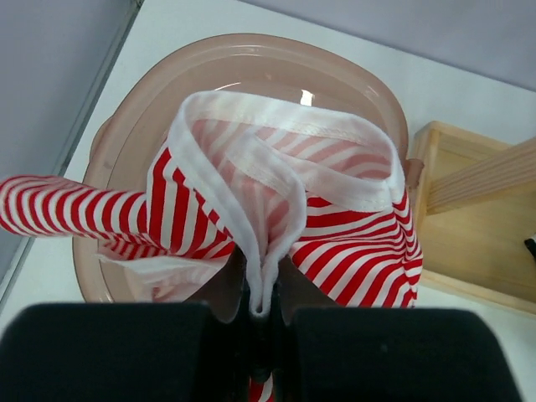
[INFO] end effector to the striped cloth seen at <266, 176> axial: 7 millimeters
